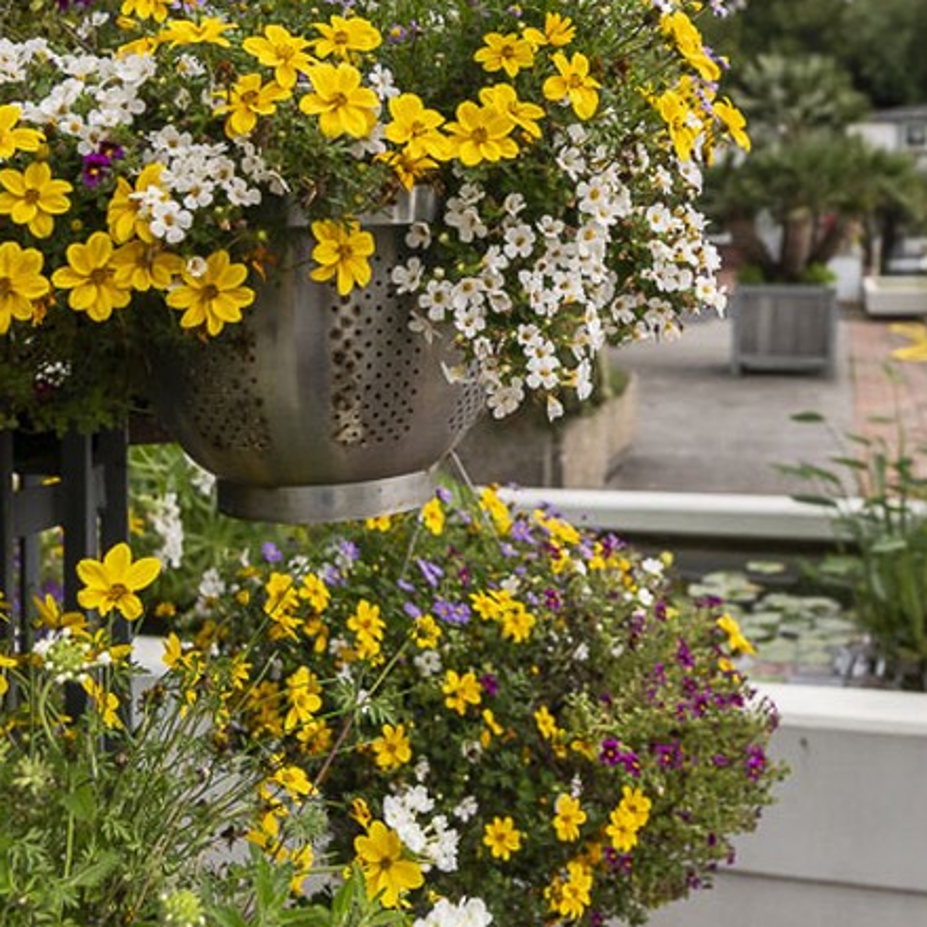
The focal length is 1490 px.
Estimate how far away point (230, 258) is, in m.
1.007
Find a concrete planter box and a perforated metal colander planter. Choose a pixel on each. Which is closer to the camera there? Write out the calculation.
Concrete planter box: pixel (555, 445), depth ≈ 441.2 cm
Perforated metal colander planter: pixel (321, 392), depth ≈ 107.0 cm
Compare the depths: 107.0 < 441.2
Closer to the camera: perforated metal colander planter
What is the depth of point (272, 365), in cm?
106.0
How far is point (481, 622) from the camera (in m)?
1.564
